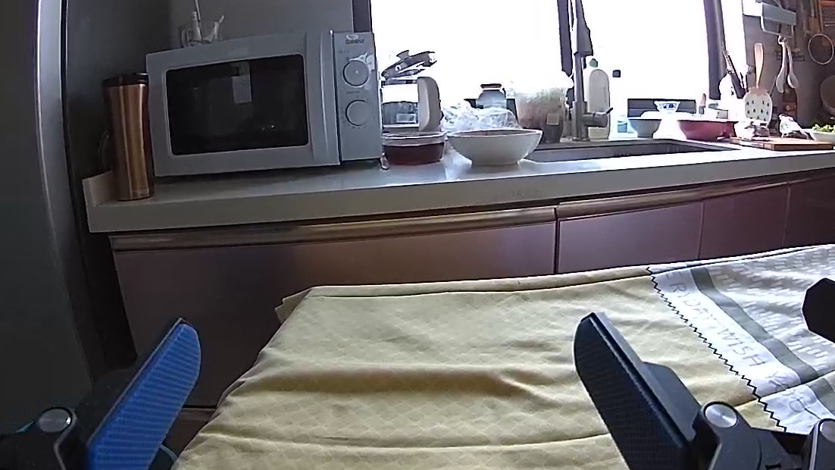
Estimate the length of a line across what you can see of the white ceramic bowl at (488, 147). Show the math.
Physical size ≈ 15.3 cm
Opposite edges: (454, 150), (536, 145)
Apparent size = √((536 - 454)² + (150 - 145)²) = 82 px
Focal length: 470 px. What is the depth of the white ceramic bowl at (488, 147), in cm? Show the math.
Distance from the camera = focal length × physical size / apparent size = 470 × 15.3 / 82 = 87.7 cm
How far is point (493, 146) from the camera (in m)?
0.82
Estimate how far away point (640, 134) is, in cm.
128.9
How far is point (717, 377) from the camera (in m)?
0.26
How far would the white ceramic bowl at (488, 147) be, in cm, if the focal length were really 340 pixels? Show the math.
Distance from the camera = focal length × physical size / apparent size = 340 × 15.3 / 82 = 63.4 cm
